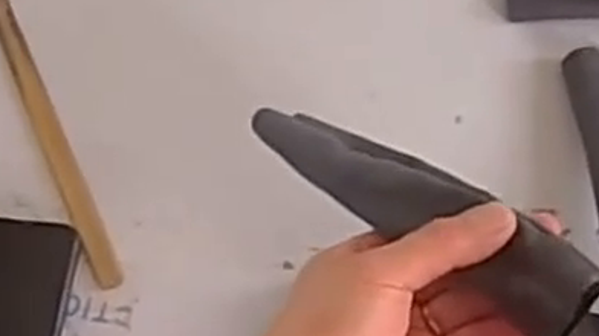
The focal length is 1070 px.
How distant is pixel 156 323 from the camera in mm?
555

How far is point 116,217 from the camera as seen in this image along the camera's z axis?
0.576 m

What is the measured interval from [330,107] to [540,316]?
239 millimetres

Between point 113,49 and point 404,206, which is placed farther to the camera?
point 113,49

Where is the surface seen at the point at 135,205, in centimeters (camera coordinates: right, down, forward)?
(-8.9, 2.0, 58.1)

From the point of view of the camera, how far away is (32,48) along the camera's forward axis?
0.620 meters

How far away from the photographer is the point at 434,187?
436 millimetres

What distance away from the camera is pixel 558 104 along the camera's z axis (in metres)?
0.600

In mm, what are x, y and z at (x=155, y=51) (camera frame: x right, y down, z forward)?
(-84, -68, 624)

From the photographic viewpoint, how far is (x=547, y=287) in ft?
1.298

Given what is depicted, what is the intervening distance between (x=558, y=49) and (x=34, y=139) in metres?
0.301

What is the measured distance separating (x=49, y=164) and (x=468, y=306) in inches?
10.41

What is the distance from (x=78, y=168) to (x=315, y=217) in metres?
0.134

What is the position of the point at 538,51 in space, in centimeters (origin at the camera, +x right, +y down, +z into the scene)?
(13.8, -6.7, 61.1)

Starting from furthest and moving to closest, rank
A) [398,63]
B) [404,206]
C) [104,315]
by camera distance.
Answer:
1. [398,63]
2. [104,315]
3. [404,206]

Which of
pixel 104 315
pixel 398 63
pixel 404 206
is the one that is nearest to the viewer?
pixel 404 206

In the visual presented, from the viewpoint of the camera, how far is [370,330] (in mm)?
394

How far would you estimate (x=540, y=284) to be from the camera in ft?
1.308

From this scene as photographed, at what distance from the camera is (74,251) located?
565 mm

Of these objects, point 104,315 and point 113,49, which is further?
point 113,49

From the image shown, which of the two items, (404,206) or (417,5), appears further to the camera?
(417,5)

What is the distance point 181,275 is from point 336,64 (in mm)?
154

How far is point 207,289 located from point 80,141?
0.114 meters
